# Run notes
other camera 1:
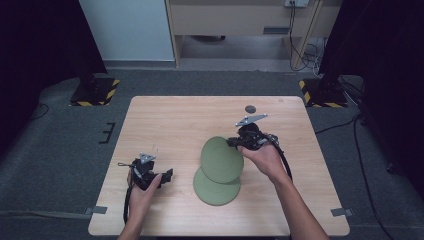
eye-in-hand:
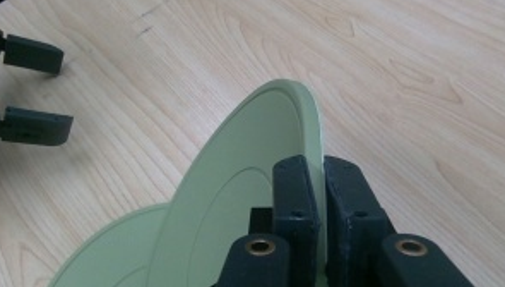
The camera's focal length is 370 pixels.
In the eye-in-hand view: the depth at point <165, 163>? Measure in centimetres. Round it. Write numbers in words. Twenty-seven centimetres
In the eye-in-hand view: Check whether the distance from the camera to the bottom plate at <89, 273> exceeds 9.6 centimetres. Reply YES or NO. YES
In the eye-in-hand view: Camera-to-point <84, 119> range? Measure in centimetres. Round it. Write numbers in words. Thirty-one centimetres
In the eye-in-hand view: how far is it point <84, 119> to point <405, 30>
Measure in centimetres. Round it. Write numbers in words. Twenty-six centimetres
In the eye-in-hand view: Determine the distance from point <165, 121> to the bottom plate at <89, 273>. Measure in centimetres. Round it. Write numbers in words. Twelve centimetres
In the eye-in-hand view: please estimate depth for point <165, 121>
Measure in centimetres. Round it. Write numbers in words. Twenty-nine centimetres
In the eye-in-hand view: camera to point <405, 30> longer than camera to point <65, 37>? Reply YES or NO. NO
